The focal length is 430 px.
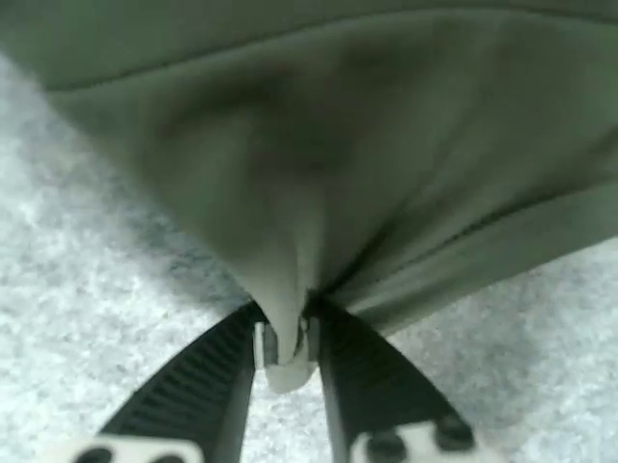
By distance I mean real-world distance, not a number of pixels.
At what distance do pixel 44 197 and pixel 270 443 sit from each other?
0.347 feet

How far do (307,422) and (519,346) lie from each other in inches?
2.85

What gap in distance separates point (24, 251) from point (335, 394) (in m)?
0.071

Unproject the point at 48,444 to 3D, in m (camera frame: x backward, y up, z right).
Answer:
(-0.128, -0.062, -0.076)

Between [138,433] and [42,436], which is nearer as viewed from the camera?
[138,433]

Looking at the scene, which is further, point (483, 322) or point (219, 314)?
point (483, 322)

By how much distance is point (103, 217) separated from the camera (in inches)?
3.53

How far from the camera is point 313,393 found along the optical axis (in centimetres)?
13.3

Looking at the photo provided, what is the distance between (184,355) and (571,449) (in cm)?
16.0

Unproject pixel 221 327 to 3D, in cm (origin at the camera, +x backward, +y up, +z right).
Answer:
(-11.2, -2.4, -2.2)

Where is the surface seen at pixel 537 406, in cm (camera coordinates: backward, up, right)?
(-15.9, -6.3, 8.4)

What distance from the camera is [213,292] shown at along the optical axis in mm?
107

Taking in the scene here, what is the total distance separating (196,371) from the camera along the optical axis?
0.097 metres

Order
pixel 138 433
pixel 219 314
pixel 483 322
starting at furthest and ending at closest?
pixel 483 322
pixel 219 314
pixel 138 433

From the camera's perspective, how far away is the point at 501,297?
0.405 ft

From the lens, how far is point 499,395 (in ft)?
0.498

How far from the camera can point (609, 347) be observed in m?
0.149

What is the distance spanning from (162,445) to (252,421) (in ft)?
0.218

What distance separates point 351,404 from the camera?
3.48 inches

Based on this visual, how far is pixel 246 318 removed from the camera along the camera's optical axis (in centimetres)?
11.6

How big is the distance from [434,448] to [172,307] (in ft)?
0.217

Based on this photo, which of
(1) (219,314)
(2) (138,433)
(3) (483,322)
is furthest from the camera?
(3) (483,322)

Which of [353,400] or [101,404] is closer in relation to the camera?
[353,400]
